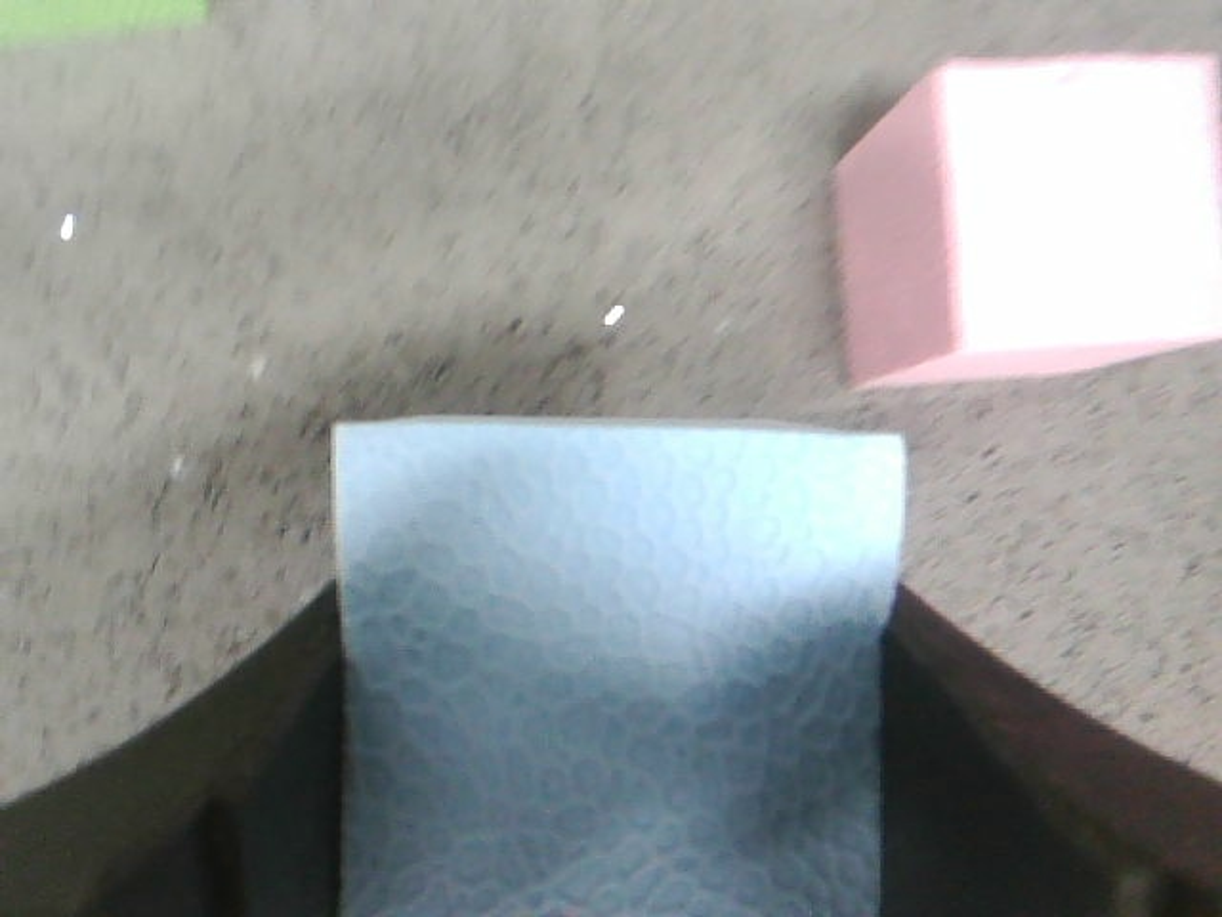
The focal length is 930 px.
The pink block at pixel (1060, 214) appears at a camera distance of 19.5 centimeters.
